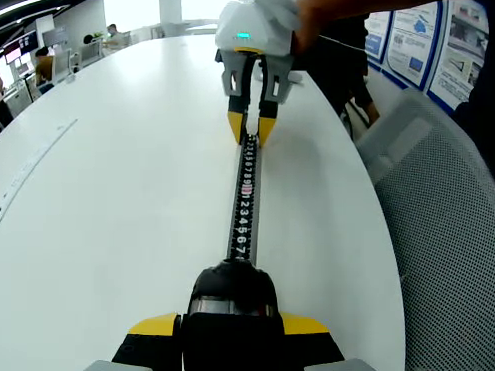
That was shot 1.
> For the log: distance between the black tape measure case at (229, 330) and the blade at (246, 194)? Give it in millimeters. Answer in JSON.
{"estimate_mm": 159}
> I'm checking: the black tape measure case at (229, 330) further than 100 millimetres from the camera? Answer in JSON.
{"estimate": false}
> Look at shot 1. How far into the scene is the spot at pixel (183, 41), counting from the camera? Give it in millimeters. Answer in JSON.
{"estimate_mm": 1090}
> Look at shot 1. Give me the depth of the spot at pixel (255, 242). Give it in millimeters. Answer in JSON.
{"estimate_mm": 190}
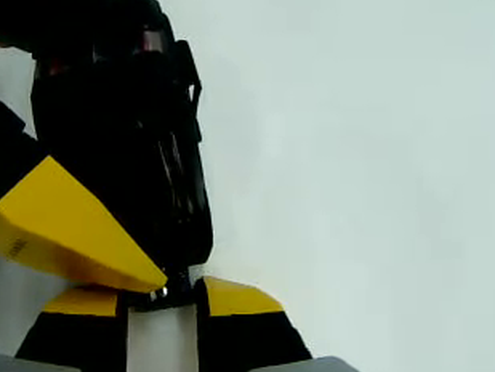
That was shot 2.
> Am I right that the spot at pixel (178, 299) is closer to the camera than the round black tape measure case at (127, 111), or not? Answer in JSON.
{"estimate": false}
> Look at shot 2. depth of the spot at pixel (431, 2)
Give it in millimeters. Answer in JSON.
{"estimate_mm": 221}
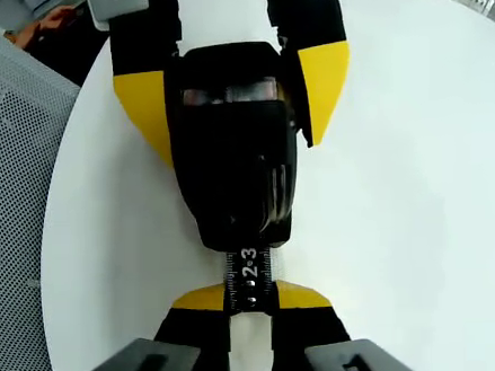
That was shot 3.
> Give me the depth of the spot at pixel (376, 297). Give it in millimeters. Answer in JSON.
{"estimate_mm": 115}
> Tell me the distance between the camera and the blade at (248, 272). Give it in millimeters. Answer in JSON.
{"estimate_mm": 117}
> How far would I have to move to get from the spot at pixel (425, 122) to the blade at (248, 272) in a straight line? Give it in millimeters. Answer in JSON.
{"estimate_mm": 179}
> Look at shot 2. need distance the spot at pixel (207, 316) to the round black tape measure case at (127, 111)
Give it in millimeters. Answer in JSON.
{"estimate_mm": 59}
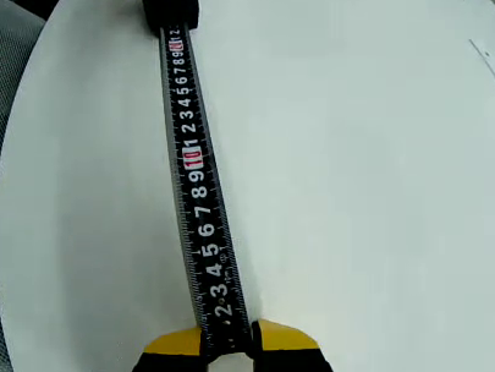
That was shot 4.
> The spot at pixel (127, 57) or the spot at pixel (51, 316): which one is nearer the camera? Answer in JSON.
{"estimate": "spot at pixel (51, 316)"}
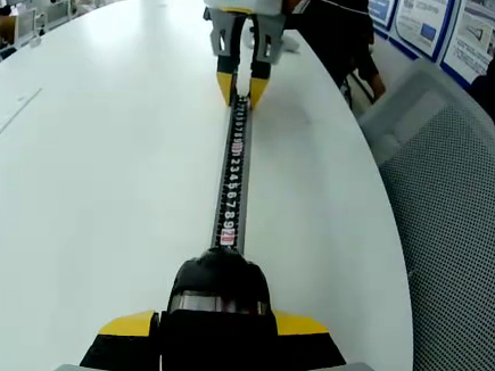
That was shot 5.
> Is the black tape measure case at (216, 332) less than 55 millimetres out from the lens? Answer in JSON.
{"estimate": false}
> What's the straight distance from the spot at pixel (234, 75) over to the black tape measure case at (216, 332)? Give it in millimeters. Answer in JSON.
{"estimate_mm": 283}
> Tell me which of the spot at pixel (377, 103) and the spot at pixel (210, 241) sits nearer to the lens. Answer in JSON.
{"estimate": "spot at pixel (210, 241)"}
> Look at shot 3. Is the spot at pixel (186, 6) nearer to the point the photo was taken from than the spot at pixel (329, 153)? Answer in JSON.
{"estimate": false}
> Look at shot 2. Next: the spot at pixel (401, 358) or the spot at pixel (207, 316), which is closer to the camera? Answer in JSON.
{"estimate": "spot at pixel (207, 316)"}
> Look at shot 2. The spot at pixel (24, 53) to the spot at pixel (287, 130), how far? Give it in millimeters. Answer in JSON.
{"estimate_mm": 184}
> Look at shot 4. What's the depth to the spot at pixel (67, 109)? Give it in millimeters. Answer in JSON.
{"estimate_mm": 163}
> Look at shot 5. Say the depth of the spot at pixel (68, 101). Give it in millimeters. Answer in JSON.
{"estimate_mm": 295}
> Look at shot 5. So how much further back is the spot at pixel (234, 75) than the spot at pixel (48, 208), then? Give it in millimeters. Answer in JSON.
{"estimate_mm": 106}
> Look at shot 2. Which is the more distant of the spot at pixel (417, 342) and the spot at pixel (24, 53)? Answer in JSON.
{"estimate": "spot at pixel (24, 53)"}
